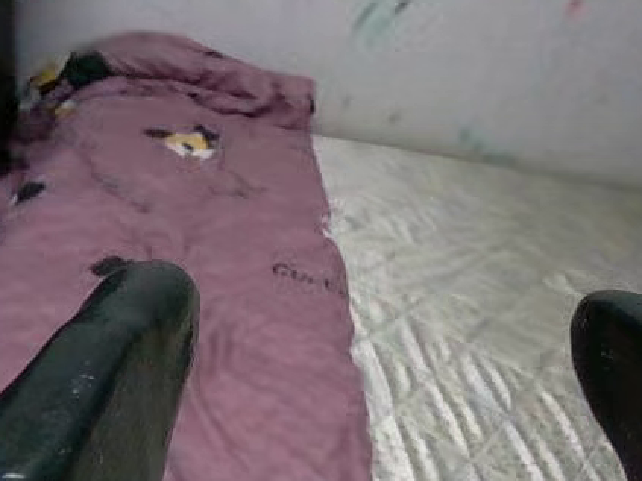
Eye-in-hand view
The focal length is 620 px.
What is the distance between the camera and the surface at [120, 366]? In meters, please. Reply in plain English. From where the picture was taken, the surface at [120, 366] is about 0.070 m away.
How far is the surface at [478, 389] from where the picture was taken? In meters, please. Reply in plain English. From where the picture was taken, the surface at [478, 389] is about 0.734 m away.
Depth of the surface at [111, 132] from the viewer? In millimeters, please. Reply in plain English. The surface at [111, 132] is at a depth of 1081 mm.
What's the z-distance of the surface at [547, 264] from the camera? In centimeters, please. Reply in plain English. From the lens, the surface at [547, 264] is about 108.3 cm away.
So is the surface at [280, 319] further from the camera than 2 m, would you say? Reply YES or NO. NO
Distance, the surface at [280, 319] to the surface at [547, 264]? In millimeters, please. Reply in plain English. distance from the surface at [280, 319] to the surface at [547, 264] is roughly 579 mm
